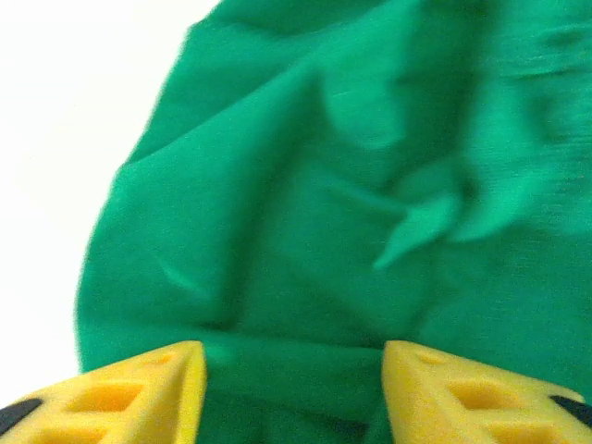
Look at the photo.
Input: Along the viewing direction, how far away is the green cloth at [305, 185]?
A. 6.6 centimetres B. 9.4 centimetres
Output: B. 9.4 centimetres
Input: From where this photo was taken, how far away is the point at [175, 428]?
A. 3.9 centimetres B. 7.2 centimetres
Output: B. 7.2 centimetres
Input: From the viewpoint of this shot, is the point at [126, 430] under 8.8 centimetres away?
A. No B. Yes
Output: B. Yes
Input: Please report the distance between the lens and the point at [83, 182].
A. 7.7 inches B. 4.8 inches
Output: B. 4.8 inches
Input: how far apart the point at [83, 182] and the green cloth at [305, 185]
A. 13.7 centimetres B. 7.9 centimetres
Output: B. 7.9 centimetres
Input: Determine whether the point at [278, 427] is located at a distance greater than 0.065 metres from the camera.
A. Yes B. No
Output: A. Yes
